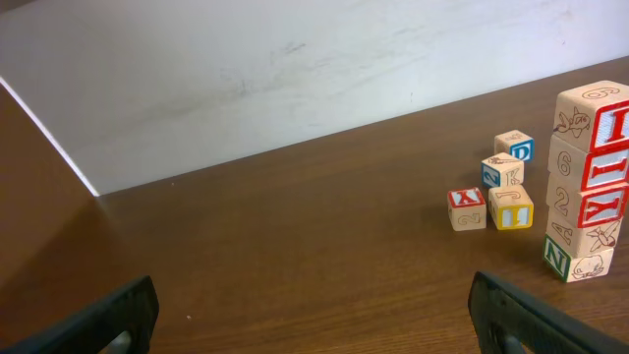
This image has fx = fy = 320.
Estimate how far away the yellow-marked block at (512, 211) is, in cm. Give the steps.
Real span ≈ 4.2 cm
Endpoints: (508, 186), (515, 229)
Span in pixels = √((515 - 508)² + (229 - 186)²) = 44 px
Distance from the camera = focal length · real span / span in pixels = 320 · 4.2 / 44 = 30.5 cm
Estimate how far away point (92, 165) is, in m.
0.675
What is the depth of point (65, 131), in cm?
63.6
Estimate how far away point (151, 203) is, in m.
0.597
